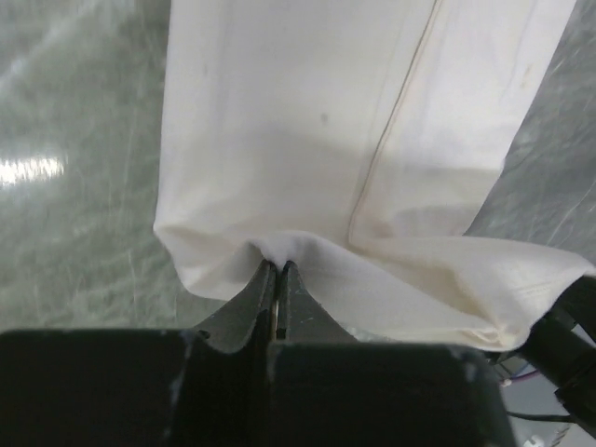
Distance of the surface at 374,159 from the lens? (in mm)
Roughly 237 mm.
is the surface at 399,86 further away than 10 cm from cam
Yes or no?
yes
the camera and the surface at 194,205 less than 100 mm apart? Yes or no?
no
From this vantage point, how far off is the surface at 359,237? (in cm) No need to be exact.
About 26 cm.
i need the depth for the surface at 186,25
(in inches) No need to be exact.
Looks like 6 in.
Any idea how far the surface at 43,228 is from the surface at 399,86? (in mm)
Roughly 214 mm.
